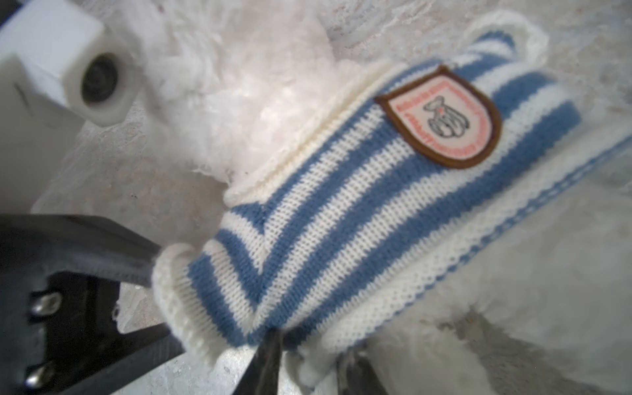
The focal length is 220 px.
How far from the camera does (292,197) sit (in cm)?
8.0

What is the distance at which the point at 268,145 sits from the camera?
8.8 cm

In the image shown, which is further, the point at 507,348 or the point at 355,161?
the point at 507,348

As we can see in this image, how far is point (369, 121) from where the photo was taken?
75 mm

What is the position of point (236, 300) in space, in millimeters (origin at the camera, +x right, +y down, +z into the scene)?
(-25, 31, 83)

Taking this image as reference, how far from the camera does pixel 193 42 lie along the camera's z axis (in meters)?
0.087

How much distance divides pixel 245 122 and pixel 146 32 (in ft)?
0.163

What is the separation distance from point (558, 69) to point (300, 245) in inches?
8.82

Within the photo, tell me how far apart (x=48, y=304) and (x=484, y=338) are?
198mm

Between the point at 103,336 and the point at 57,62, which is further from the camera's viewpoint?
the point at 103,336

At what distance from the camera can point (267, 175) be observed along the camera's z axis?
0.085m

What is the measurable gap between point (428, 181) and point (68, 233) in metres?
0.120

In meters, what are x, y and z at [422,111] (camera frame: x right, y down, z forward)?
(0.038, -0.031, 0.072)

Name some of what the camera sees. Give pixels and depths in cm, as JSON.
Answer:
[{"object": "blue-and-white striped shirt", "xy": [359, 205], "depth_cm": 7.2}, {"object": "shield badge", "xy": [444, 116], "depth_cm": 7.1}]

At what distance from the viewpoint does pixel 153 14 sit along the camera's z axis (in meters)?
0.086

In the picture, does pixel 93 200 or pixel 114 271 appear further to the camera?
pixel 93 200

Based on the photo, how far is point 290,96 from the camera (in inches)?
3.43

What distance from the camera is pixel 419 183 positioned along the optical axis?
6.8 cm
